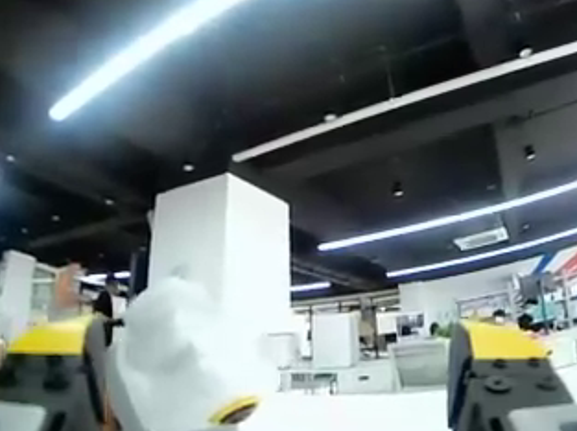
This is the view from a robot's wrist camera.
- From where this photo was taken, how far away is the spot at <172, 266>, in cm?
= 355.5
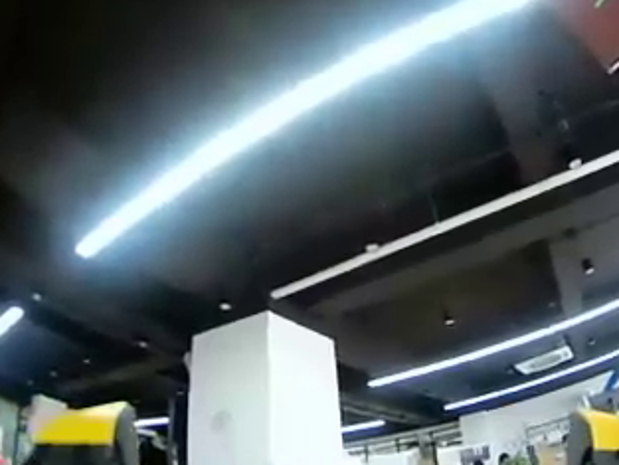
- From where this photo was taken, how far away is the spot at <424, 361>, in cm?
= 499.3
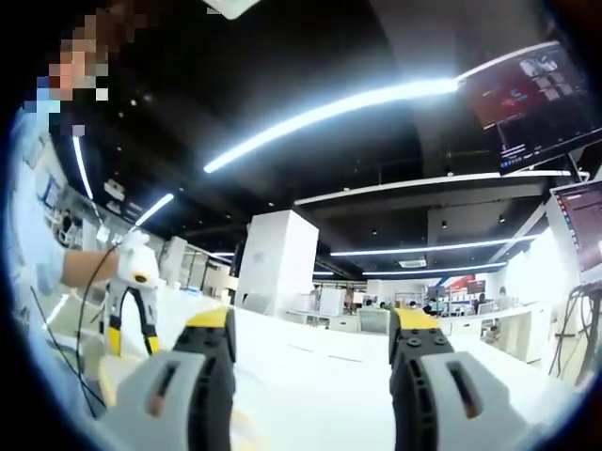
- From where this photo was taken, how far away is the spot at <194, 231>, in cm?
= 524.4
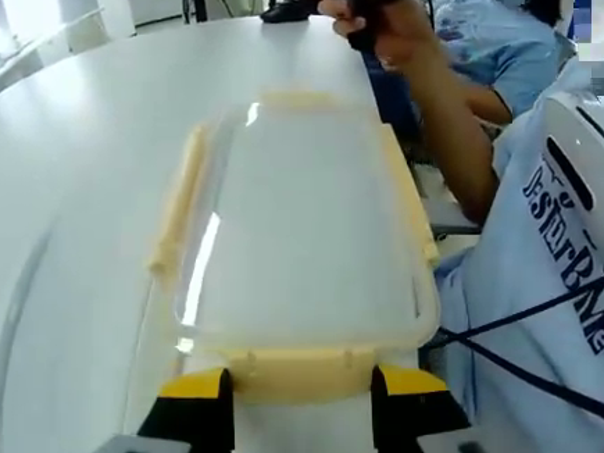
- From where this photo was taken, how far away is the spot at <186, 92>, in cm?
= 27.4
